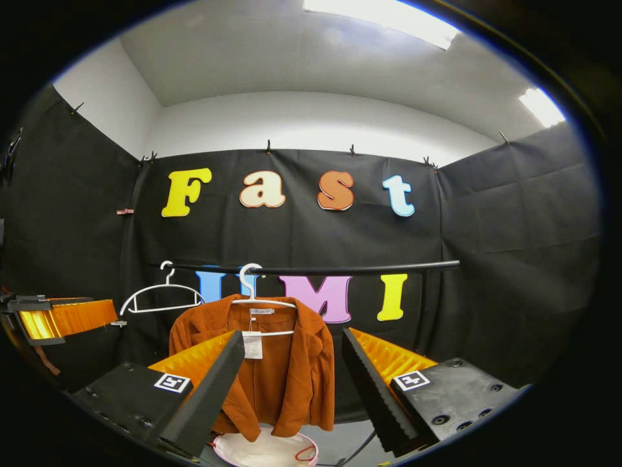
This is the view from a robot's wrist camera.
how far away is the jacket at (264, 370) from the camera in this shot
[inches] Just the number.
15.7
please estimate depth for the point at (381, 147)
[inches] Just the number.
66.5
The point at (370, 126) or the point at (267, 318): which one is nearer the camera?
point at (267, 318)
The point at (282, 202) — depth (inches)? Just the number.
40.1
